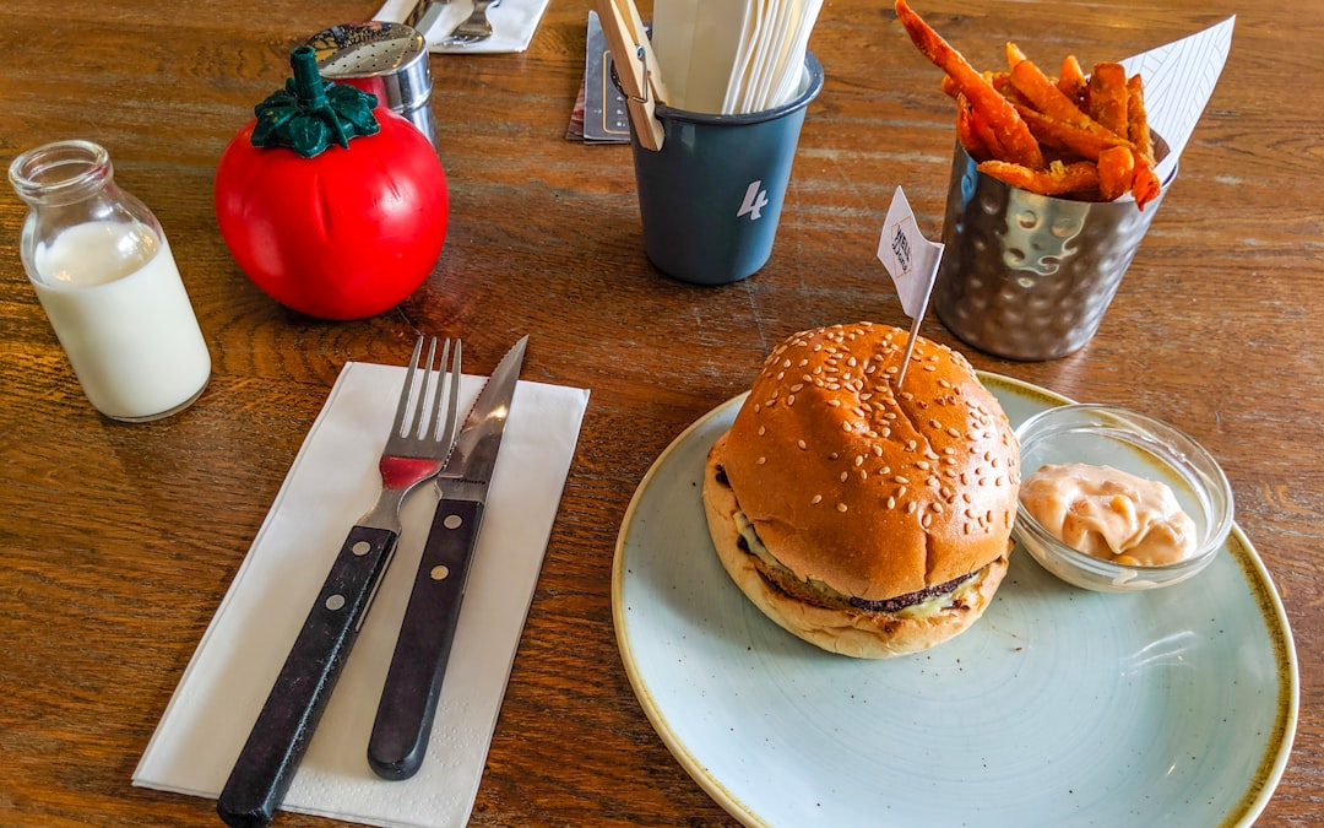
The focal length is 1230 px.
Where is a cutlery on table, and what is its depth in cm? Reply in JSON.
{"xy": [440, 583], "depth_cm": 41.8}
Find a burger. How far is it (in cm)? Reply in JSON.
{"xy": [864, 492], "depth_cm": 40.4}
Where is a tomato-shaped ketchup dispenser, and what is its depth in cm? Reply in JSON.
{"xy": [331, 198], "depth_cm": 48.2}
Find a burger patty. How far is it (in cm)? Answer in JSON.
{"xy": [828, 593], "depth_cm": 41.7}
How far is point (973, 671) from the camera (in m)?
0.42
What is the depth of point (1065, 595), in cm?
44.1
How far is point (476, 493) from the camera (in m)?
0.45
